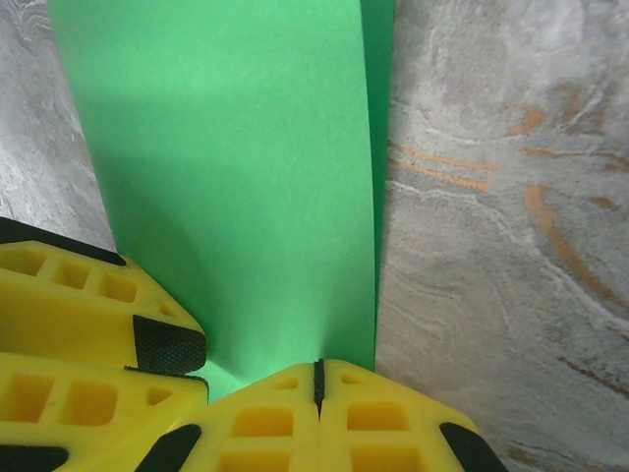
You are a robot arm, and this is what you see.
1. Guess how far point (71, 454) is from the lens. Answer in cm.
About 7.1 cm
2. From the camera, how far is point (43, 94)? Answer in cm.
About 15.1 cm
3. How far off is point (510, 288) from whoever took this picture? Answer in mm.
About 68 mm
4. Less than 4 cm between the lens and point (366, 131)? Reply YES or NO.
NO
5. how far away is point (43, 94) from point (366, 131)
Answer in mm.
About 145 mm
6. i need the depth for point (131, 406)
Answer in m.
About 0.085 m
